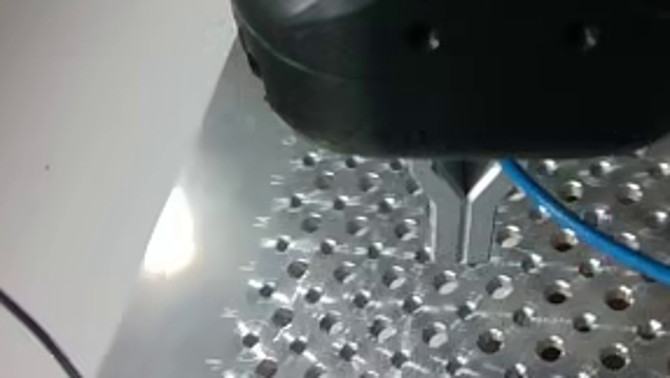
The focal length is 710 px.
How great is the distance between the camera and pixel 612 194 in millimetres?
247

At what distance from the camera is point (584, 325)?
0.23 metres

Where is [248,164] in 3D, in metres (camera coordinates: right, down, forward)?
(-0.038, -0.011, 0.317)

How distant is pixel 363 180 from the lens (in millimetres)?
291

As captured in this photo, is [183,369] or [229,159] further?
[229,159]

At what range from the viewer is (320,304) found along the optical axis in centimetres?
26.9

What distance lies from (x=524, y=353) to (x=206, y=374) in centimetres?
11.8

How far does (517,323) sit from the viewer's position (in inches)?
9.36

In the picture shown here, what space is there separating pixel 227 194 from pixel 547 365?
0.15 meters

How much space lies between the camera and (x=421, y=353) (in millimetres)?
244

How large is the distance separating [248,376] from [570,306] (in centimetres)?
11.9

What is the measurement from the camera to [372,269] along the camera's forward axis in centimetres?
26.9

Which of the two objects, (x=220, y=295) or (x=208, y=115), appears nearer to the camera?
(x=220, y=295)

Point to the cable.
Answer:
(664, 281)

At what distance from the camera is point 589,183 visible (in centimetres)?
25.3

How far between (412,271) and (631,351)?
82 millimetres

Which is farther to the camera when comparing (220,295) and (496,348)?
(220,295)

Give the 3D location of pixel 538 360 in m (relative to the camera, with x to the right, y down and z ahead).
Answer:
(0.067, 0.057, 0.228)
